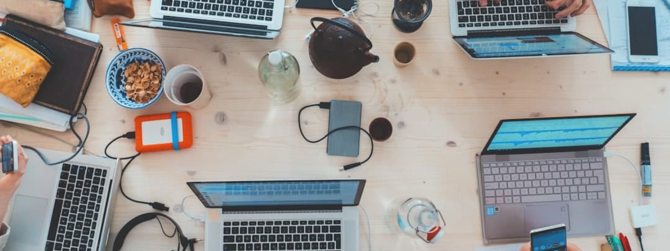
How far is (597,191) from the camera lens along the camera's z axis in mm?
1049

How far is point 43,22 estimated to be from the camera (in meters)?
1.02

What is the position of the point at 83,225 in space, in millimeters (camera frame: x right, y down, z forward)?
(-561, 224, 973)

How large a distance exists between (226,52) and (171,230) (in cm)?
45

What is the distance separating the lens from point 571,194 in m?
1.04

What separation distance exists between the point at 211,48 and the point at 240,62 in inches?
3.1

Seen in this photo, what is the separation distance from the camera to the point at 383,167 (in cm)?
106

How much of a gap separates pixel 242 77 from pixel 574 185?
0.85 meters

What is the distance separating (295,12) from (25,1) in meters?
0.62

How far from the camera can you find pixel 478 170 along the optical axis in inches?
41.7

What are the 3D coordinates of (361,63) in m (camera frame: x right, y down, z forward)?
(0.06, -0.14, 0.96)

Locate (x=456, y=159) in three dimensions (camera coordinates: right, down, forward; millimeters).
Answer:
(297, 82, 1069)

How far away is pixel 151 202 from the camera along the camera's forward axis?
104 cm

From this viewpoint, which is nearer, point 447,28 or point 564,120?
point 564,120

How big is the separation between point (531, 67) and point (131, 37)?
1.01 metres

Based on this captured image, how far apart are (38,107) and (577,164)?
129 centimetres

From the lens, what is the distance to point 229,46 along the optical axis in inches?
42.8

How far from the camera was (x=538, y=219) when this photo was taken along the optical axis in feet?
3.40

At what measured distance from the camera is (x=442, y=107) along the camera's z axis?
3.56 feet
